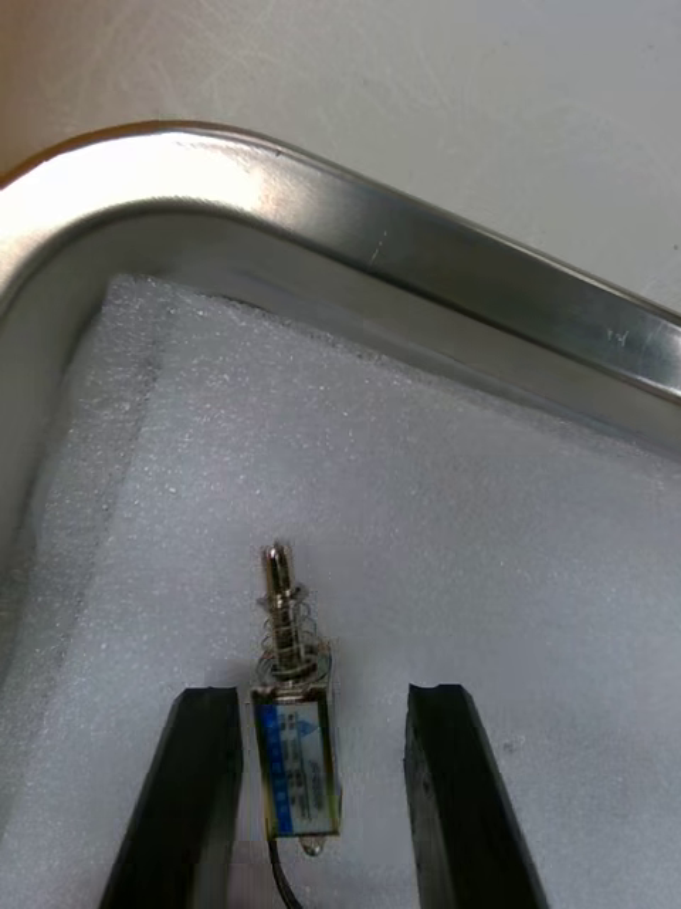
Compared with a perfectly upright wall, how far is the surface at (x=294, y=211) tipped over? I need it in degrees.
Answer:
84°
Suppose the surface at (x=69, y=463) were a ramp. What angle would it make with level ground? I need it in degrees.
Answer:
35°
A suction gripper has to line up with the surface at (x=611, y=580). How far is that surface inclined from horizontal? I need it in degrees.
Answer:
0°
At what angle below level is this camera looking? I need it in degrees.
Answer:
78°
